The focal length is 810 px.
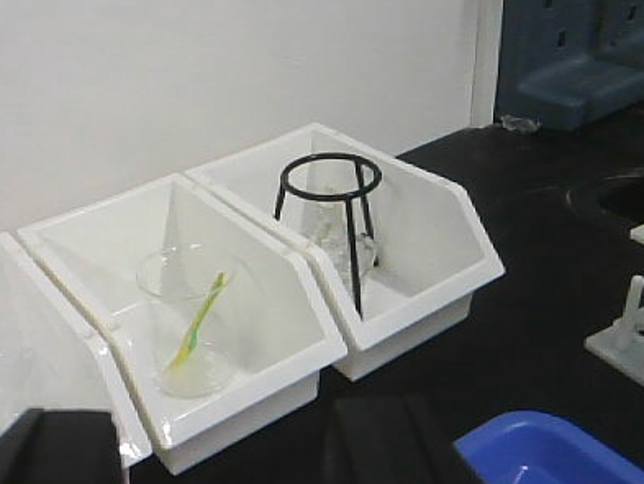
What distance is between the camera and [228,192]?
27.17 inches

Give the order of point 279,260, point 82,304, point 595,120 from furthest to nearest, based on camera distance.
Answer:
1. point 595,120
2. point 279,260
3. point 82,304

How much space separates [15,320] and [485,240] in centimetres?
38.3

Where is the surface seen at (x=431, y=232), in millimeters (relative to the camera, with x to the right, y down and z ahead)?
(94, -8, 715)

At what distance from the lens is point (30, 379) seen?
59.7cm

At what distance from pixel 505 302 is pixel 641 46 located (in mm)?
552

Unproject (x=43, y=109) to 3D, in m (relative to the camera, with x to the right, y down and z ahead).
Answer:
(-0.240, -0.115, 0.686)

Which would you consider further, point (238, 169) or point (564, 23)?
point (564, 23)

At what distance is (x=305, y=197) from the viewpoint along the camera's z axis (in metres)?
0.645

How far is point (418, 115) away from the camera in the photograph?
993mm

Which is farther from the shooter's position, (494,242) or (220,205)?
(494,242)

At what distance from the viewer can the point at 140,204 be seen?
0.705m

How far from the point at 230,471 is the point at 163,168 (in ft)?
1.096

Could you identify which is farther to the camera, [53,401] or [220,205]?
[220,205]

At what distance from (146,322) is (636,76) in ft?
2.312

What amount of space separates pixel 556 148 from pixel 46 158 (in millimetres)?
589

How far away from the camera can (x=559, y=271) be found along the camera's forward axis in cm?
77.9

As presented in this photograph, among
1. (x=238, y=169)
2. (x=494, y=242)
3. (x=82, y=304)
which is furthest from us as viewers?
(x=494, y=242)

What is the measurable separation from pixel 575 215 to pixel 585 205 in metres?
0.024

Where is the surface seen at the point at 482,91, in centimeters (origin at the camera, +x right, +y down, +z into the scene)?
(19.5, -18.4, 103.4)

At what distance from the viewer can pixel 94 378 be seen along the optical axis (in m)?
0.522

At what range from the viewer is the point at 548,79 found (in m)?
1.040

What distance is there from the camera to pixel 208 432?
1.852ft
